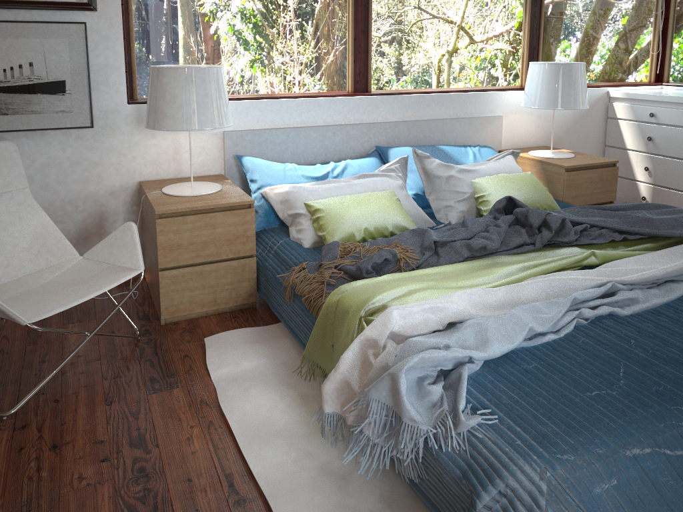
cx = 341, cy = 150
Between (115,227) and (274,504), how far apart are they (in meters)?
1.85

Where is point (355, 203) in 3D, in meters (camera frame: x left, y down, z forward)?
(-0.07, 0.24, 2.67)

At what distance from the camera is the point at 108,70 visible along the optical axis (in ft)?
9.33

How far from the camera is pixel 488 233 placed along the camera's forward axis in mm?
2399

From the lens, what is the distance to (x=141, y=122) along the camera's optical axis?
2944mm

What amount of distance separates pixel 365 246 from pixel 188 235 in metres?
0.76

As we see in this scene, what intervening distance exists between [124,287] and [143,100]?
95 centimetres

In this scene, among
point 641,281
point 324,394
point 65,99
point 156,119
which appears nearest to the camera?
point 324,394

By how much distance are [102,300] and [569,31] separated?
353cm

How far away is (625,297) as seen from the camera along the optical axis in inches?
77.2

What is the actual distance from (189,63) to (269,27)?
0.49m

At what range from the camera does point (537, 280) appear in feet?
6.58

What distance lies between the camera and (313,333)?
1.99 m

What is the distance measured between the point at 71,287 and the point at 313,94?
1.71m

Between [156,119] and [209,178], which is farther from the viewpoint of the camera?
[209,178]

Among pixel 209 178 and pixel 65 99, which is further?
pixel 209 178

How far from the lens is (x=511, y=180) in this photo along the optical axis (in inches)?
120

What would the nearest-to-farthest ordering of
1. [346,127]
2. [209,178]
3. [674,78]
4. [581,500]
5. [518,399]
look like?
1. [581,500]
2. [518,399]
3. [209,178]
4. [346,127]
5. [674,78]

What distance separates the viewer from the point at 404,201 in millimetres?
2904

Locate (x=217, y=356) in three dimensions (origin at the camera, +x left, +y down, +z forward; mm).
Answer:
(476, 788, 2225)

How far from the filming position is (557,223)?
7.75 feet

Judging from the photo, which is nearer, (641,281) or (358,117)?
(641,281)

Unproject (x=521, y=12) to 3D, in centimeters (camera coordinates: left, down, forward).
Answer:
(-125, -96, 402)
